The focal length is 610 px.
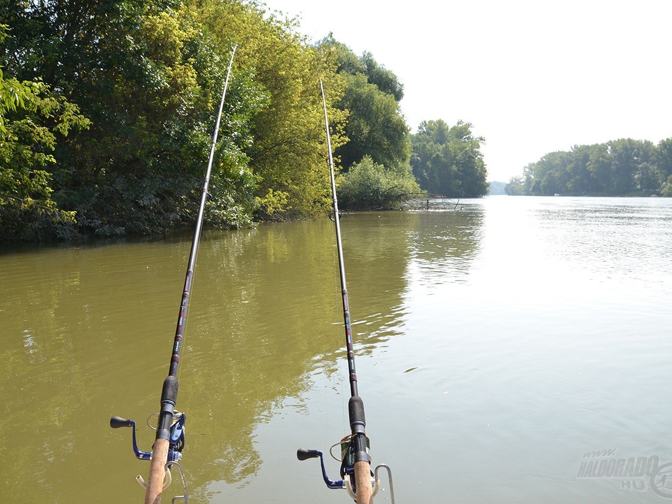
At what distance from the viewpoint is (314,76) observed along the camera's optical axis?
3122 centimetres

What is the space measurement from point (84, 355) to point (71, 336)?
0.95 metres

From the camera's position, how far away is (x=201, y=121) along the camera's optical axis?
2019cm

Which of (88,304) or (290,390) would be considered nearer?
(290,390)

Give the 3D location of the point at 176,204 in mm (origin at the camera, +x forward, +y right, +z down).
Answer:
(23032, -6055, -1811)

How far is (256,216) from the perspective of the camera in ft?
102

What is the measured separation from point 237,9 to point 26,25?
1003 cm

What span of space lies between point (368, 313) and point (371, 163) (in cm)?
3620

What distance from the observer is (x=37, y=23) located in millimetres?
17444

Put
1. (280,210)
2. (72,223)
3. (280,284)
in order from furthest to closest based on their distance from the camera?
(280,210) → (72,223) → (280,284)

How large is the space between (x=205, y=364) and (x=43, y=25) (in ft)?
51.9

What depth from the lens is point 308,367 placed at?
6384 mm

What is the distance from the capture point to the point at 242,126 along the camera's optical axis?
21.6m

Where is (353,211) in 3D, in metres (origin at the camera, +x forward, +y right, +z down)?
(43.58, 1.27, -2.87)

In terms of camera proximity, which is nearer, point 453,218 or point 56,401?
point 56,401

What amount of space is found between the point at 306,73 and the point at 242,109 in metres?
8.60

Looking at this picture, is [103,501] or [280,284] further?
[280,284]

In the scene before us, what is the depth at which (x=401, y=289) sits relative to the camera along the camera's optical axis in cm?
1087

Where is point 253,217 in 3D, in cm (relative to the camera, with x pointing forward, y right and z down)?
(2921, -396, -164)

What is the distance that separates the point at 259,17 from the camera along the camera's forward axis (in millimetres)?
28121

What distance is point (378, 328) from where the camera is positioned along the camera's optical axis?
8.02 metres

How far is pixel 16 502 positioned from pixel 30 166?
52.9 feet

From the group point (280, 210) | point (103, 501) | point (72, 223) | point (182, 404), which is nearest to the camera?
point (103, 501)
